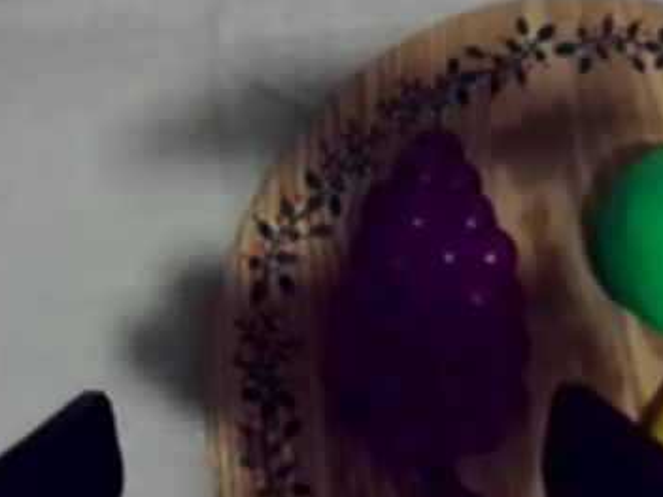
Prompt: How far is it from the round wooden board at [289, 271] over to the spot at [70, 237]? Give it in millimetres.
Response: 87

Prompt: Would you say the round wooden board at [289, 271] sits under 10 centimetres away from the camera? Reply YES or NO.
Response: NO.

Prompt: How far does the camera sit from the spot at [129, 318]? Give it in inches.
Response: 10.4

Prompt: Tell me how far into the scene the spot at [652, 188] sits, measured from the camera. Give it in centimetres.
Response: 21.7

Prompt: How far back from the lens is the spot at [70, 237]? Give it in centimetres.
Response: 26.8

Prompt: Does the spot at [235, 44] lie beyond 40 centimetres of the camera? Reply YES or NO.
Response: NO.

